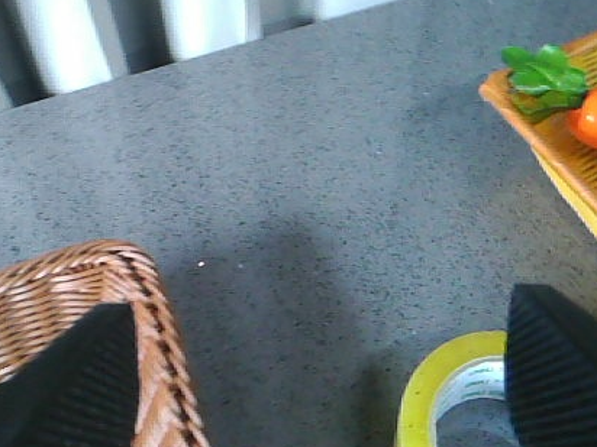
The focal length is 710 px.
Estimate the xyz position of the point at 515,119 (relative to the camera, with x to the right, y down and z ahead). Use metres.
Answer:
(0.141, -0.067, 0.450)

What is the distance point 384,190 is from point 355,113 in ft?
0.269

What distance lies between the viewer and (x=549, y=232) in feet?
1.593

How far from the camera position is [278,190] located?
52.3 cm

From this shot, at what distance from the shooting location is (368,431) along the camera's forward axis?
417 mm

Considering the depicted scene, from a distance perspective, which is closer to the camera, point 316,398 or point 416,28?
point 316,398

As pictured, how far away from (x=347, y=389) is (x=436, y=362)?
69mm

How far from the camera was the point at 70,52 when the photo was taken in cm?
56.6

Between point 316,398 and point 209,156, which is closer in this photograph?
point 316,398

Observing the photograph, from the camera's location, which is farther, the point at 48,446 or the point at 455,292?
the point at 455,292

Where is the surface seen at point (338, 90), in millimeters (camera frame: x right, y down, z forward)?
(33, -111, 583)

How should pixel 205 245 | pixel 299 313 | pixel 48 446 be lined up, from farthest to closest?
1. pixel 205 245
2. pixel 299 313
3. pixel 48 446

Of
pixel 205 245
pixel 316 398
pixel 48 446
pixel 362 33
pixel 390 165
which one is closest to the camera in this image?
pixel 48 446

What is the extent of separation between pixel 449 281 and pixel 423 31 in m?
0.265

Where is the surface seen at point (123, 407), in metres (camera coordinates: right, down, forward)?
(-0.025, 0.026, 0.108)

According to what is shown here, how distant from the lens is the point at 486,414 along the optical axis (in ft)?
1.363

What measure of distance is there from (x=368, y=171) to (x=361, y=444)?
0.201 metres

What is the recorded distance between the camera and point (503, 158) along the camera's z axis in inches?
20.81

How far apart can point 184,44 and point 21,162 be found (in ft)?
0.542

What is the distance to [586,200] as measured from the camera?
40.6 centimetres

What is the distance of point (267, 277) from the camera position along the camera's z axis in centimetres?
47.9

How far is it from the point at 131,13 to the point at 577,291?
0.413 metres

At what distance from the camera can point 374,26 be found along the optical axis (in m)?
0.632
